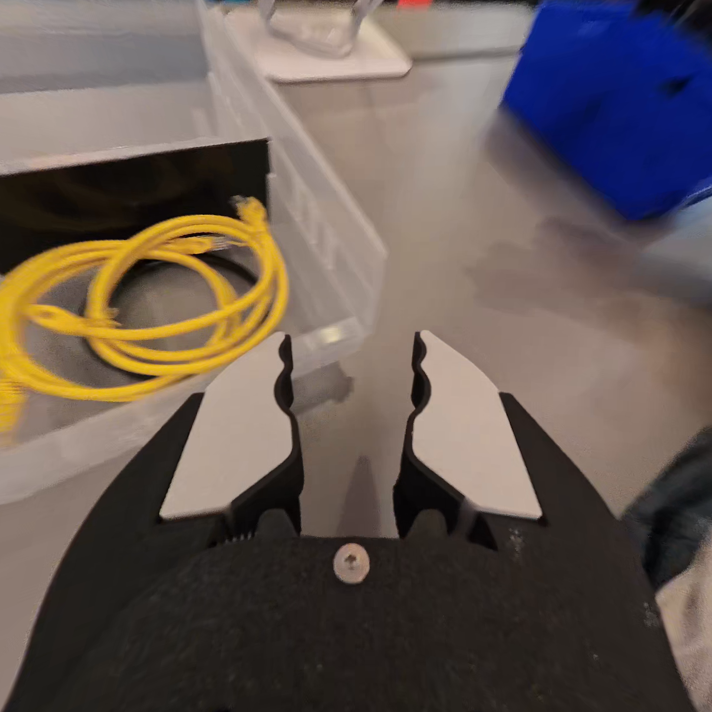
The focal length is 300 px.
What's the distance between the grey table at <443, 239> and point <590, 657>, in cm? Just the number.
32
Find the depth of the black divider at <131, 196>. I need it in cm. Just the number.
19
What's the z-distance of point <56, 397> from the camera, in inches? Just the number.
7
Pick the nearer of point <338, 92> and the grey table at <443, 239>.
grey table at <443, 239>
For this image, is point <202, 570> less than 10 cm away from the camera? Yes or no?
yes
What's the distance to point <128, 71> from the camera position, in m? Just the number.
0.28
